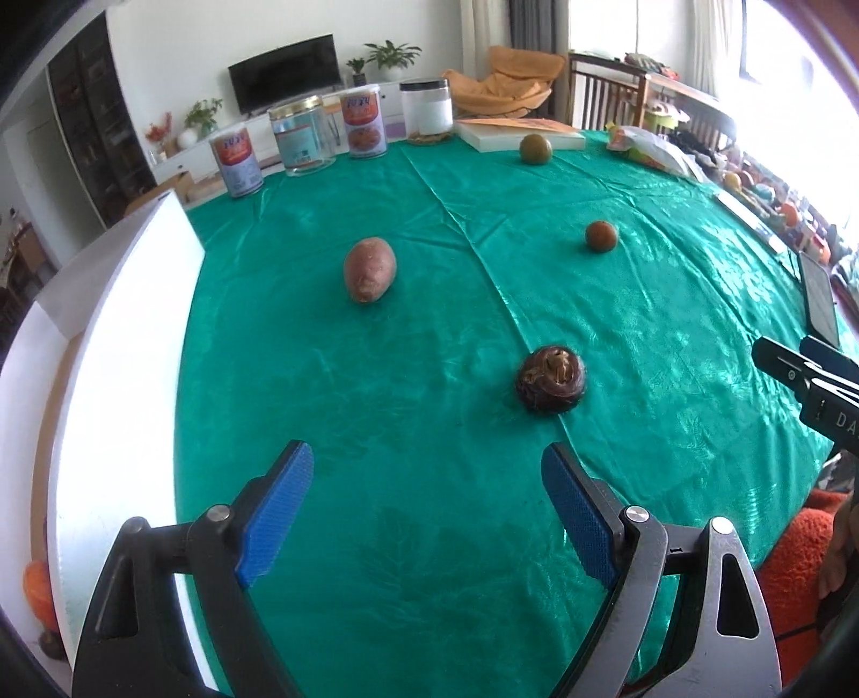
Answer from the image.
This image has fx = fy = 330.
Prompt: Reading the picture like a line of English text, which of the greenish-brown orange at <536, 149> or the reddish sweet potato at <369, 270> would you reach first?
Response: the reddish sweet potato

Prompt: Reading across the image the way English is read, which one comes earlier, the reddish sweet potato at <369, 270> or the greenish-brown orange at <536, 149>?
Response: the reddish sweet potato

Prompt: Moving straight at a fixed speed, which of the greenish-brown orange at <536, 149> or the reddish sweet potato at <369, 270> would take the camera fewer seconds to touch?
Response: the reddish sweet potato

